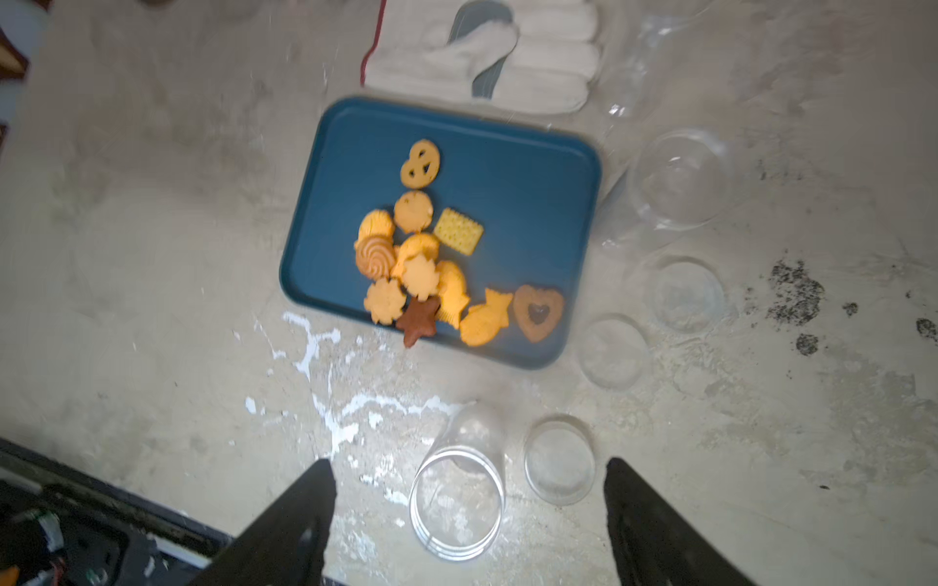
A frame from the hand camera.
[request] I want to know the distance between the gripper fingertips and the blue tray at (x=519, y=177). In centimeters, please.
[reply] 29.9 centimetres.
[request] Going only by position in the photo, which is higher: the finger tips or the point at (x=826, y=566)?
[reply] The finger tips.
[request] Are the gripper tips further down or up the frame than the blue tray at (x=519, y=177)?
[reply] Down.
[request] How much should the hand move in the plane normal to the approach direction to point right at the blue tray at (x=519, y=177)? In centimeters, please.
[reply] Right: 5.1 centimetres, then up: 3.4 centimetres.
